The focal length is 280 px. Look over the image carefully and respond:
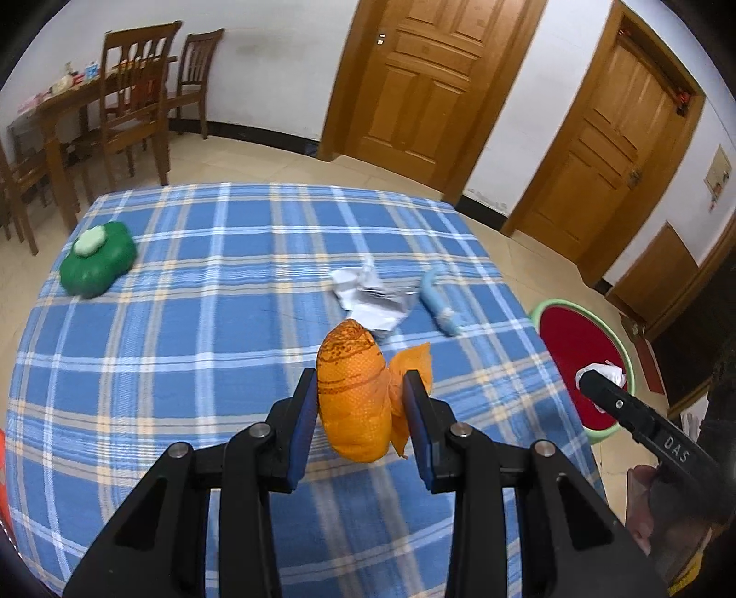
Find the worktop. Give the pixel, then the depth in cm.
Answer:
(184, 322), 18.9 cm

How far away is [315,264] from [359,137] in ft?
6.087

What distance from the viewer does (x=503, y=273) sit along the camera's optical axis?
4.574 feet

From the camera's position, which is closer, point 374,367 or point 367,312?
point 374,367

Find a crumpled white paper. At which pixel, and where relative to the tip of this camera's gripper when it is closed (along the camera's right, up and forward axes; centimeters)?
(372,299), offset (0.7, 3.9, 10.8)

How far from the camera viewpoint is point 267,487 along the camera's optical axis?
0.202 ft

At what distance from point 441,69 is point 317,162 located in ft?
3.395

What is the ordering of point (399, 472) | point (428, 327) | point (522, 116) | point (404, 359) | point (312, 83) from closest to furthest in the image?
point (404, 359) → point (399, 472) → point (428, 327) → point (522, 116) → point (312, 83)

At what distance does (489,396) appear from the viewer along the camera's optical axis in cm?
21.6

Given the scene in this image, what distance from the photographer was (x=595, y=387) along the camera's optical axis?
0.135 metres

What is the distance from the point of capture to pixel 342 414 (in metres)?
0.098

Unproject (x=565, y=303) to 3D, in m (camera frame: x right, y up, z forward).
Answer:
(0.342, 0.002, 0.394)

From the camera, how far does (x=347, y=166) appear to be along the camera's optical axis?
5.702ft

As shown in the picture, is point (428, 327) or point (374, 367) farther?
point (428, 327)

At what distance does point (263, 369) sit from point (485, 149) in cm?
171.0

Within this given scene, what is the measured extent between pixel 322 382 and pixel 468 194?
1809mm

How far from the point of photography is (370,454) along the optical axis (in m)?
0.099

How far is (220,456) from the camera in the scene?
6.6cm

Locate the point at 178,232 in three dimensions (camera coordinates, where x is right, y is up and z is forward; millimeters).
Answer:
(-198, 77, 247)
